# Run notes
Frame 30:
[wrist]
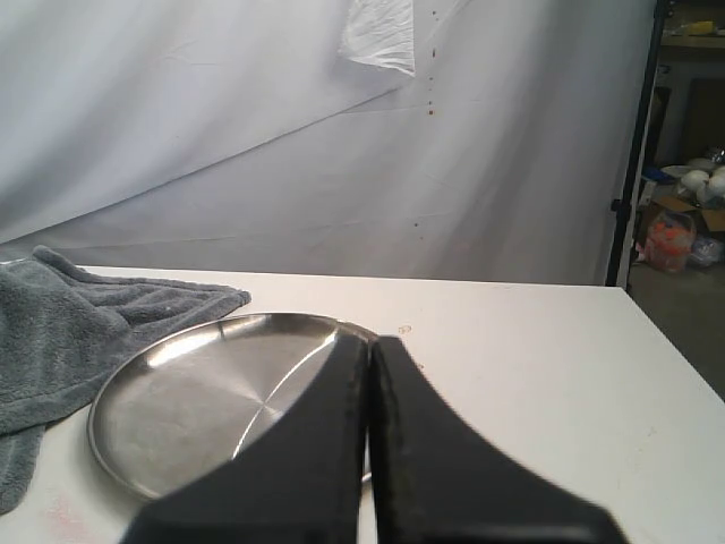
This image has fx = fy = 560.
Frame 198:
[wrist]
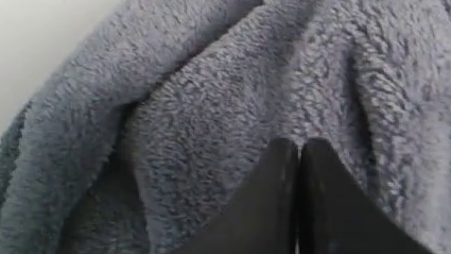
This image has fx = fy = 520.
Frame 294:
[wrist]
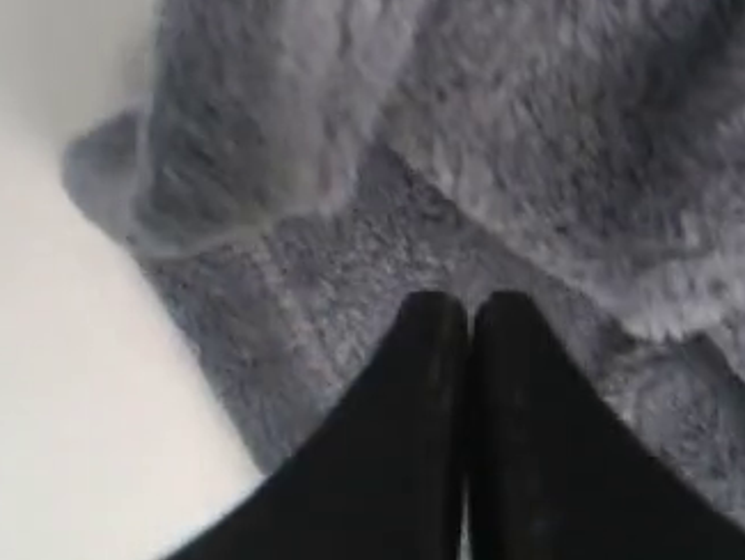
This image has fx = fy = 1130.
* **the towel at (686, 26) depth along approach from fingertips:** 3 centimeters
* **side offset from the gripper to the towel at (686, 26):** right by 3 centimeters
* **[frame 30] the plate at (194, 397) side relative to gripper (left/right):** left
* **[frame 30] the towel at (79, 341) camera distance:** 48 centimeters
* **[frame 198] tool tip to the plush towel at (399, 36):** 5 centimeters
